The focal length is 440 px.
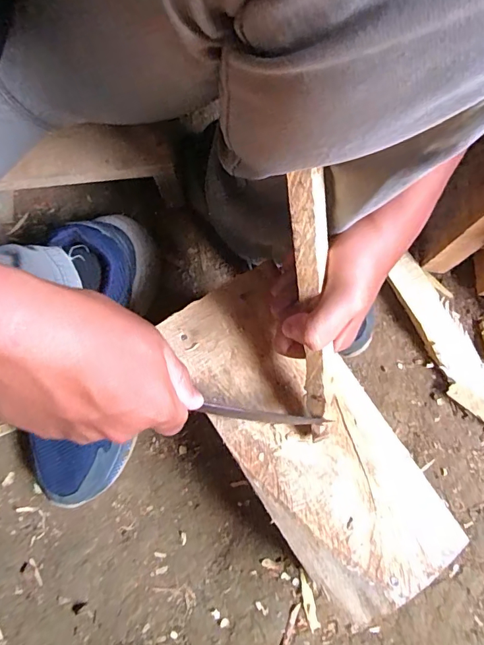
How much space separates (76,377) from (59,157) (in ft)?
0.994

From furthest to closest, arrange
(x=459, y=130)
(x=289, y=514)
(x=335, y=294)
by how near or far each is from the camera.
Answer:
(x=289, y=514)
(x=335, y=294)
(x=459, y=130)

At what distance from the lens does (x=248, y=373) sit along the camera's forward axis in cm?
35.8

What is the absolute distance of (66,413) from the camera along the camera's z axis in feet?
0.727

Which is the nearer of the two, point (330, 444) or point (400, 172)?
point (400, 172)

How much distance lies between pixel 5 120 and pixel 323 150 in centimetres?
28.0

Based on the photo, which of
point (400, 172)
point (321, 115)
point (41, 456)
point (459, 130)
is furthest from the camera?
point (41, 456)

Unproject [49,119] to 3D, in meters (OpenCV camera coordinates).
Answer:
(-0.155, -0.164, 0.355)

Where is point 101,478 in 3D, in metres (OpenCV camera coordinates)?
(-0.137, 0.152, 0.431)

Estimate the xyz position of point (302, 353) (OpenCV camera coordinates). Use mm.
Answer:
(43, 22, 315)

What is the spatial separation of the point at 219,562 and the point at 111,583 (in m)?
0.109

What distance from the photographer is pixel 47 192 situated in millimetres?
543

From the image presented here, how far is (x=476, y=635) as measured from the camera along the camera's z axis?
16.44 inches

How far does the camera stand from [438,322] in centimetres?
47.2

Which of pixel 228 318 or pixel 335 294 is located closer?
pixel 335 294

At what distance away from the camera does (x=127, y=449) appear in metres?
0.448

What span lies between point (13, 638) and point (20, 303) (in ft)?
1.358

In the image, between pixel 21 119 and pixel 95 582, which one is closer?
pixel 21 119

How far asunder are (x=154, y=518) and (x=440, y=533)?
0.273 meters

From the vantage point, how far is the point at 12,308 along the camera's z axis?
0.626 ft

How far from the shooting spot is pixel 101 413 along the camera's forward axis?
22.9 centimetres

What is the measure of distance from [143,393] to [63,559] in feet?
1.033

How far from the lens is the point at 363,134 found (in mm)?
160
